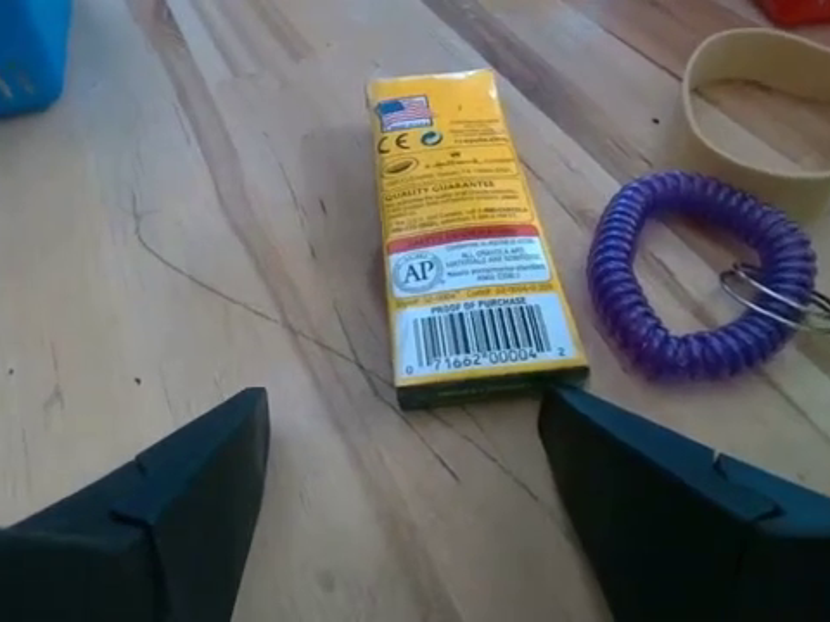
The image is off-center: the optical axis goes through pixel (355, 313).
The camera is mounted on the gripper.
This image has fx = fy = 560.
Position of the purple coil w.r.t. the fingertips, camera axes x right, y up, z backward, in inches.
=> [2.0, 0.4, 0.5]
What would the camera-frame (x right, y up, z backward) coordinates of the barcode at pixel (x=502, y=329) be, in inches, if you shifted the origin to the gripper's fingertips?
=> [0.5, 0.6, 0.5]
